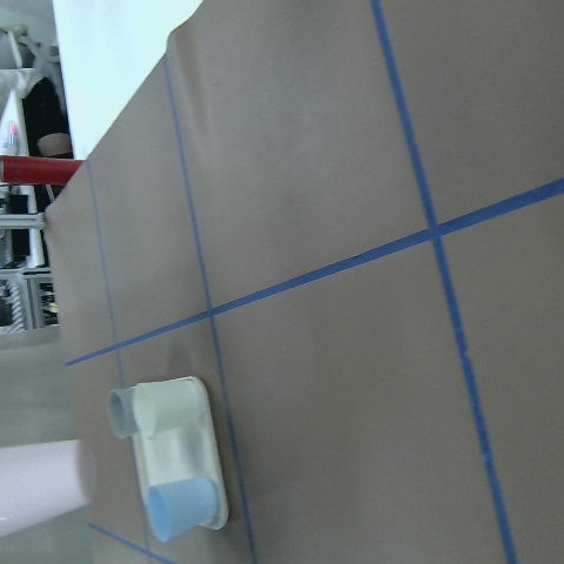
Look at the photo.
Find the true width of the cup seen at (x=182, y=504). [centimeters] 6.4 cm.
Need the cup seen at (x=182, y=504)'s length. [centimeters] 10.7 cm.
